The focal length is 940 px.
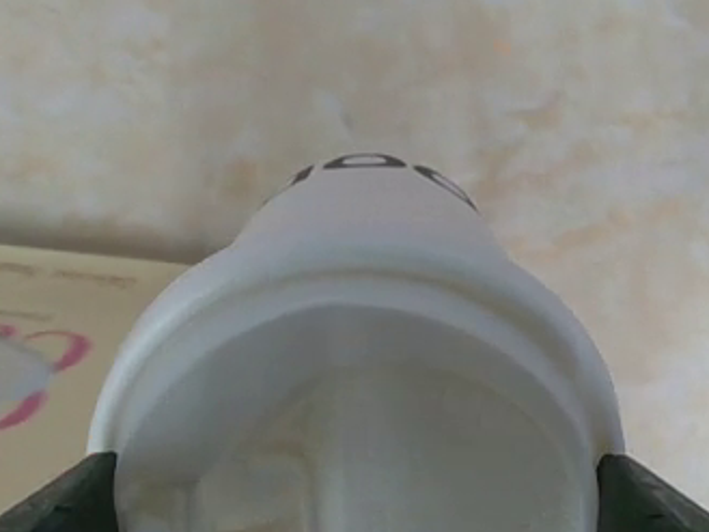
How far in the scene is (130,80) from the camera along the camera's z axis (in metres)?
0.455

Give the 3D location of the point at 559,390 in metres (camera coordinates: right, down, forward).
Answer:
(0.030, 0.018, 0.134)

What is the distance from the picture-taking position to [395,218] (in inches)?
5.62

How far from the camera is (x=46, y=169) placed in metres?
0.467

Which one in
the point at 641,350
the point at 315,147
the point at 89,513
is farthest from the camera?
the point at 315,147

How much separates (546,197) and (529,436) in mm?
287

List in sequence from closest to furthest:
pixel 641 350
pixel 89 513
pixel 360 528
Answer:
pixel 89 513 → pixel 360 528 → pixel 641 350

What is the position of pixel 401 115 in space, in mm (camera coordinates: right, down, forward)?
(22, -67, 424)

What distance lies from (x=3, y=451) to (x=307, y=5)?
244 mm

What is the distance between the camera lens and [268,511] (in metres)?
0.138

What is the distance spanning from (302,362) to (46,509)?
39 millimetres

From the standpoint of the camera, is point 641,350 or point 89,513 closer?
point 89,513

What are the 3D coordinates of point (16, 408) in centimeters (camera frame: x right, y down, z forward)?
(-11.0, 4.7, 30.5)

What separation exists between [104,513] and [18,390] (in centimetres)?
20.6

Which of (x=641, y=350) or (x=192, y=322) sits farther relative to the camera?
(x=641, y=350)

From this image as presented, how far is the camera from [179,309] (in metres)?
0.135

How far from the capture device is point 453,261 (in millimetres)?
132

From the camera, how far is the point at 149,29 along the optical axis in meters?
0.451

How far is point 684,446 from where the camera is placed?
0.399m

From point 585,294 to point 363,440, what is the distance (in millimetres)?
290

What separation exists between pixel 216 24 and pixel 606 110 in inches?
7.17

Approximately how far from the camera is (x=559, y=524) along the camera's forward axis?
13.8cm
